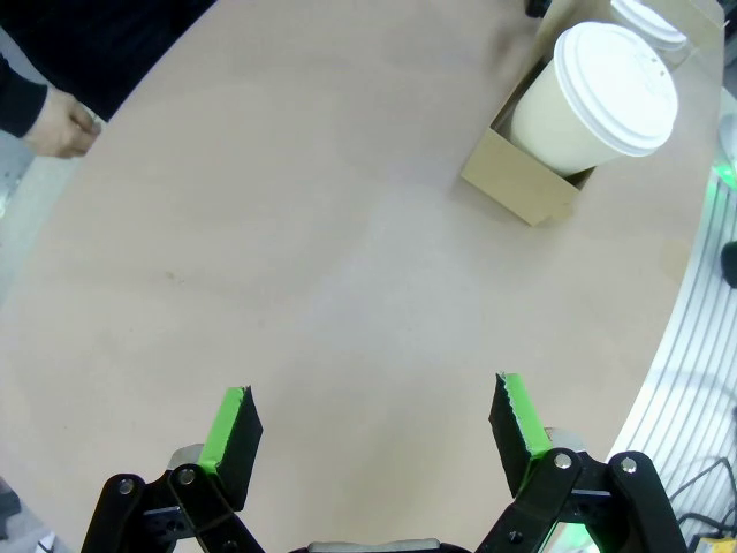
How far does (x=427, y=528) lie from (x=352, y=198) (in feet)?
0.979

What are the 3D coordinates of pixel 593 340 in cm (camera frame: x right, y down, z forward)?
(21.0, 5.4, 34.7)

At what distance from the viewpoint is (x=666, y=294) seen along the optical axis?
1.169ft

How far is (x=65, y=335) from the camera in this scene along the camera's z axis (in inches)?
13.17

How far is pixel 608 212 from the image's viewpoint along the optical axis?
1.200 feet

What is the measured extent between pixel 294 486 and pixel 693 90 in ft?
2.211

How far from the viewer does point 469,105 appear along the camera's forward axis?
1.237 feet

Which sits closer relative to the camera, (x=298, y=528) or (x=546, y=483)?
(x=546, y=483)

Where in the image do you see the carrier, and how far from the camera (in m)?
[517,191], 0.322 m

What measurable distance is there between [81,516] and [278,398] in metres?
0.266

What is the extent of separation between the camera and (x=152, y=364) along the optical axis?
334mm

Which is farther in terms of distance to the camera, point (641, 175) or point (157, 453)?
point (641, 175)

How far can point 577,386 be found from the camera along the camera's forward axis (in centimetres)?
34.1

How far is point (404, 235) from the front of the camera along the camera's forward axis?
1.169 feet

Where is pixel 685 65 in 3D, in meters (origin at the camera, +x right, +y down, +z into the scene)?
(0.449, -0.308, 0.405)

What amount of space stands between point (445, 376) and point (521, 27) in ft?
1.293

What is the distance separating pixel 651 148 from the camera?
19.5 cm

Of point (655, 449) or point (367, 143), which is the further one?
point (655, 449)
